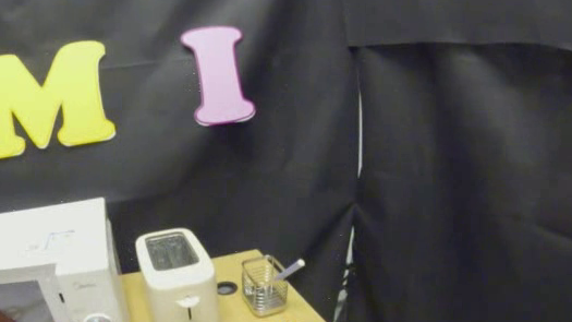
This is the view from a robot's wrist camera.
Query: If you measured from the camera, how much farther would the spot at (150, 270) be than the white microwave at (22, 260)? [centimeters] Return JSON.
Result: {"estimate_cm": 17}
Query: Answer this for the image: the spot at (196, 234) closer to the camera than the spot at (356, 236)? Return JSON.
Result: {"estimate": true}
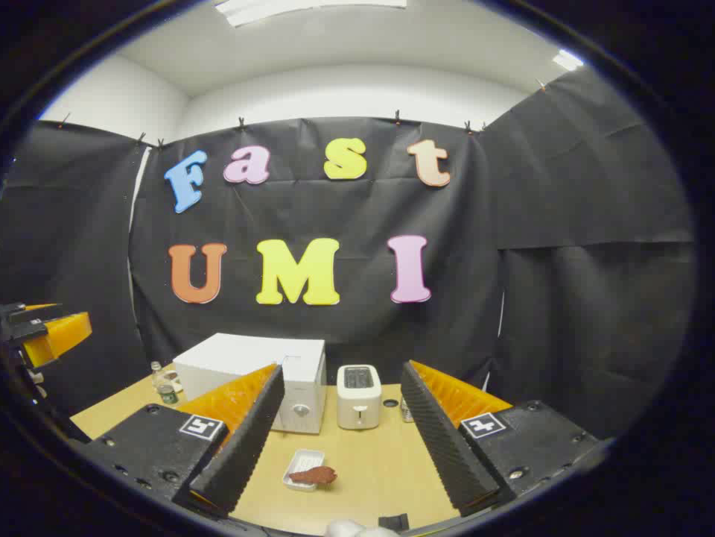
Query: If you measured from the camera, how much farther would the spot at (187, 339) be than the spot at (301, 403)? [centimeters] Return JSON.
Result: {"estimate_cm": 42}
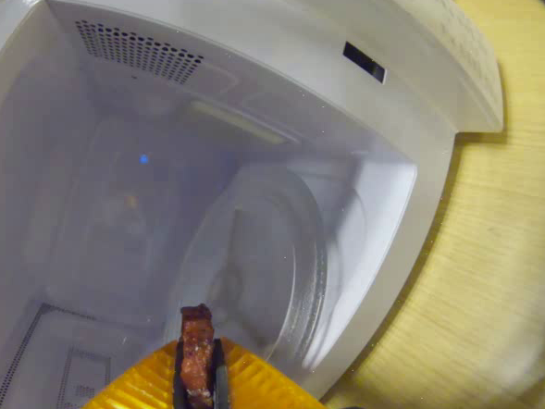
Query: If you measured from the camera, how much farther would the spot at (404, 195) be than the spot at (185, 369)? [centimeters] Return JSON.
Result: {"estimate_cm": 5}
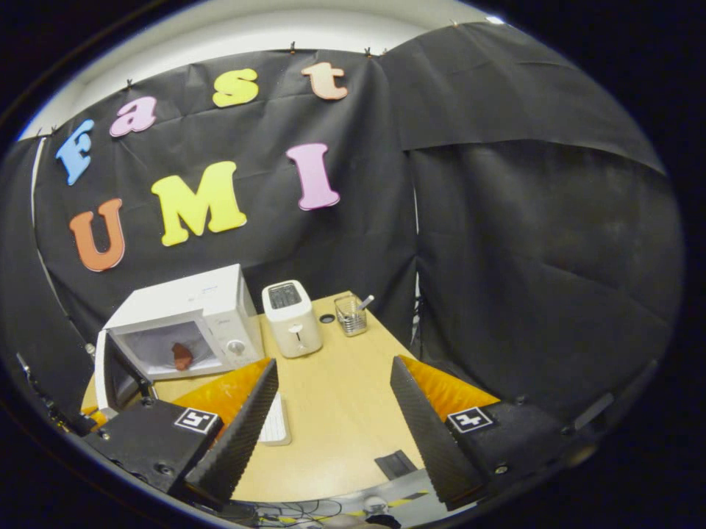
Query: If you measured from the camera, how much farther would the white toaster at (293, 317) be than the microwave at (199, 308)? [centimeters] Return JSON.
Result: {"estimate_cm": 13}
